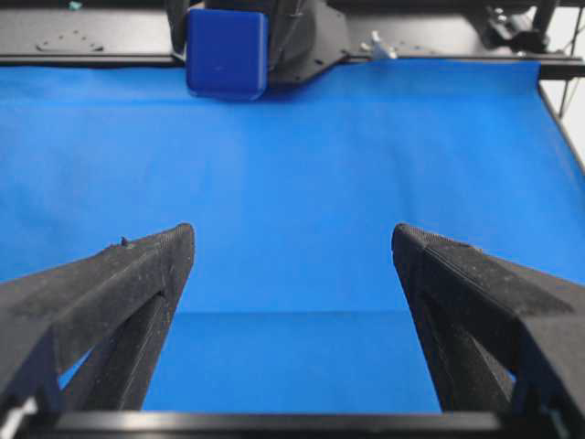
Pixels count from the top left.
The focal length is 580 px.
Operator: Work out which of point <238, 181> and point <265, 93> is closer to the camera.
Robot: Point <238, 181>
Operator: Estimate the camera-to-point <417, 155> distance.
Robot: 22.5 in
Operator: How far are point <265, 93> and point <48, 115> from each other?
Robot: 8.9 in
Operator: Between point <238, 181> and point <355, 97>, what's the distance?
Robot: 7.0 in
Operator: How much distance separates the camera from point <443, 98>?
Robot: 25.0 in
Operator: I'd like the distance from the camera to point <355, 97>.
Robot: 24.8 in
